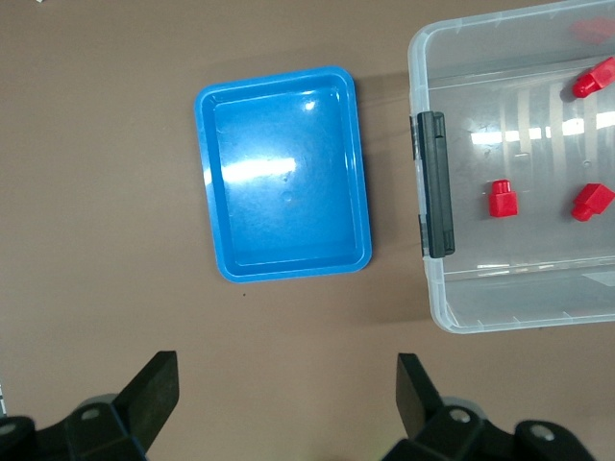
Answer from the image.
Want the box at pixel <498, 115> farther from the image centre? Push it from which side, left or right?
Left
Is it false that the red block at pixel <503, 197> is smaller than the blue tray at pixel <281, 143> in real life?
No
